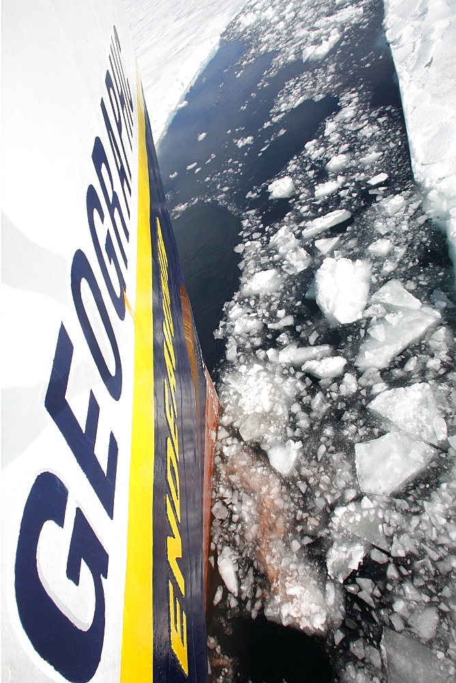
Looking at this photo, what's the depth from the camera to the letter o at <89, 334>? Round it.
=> 99 inches.
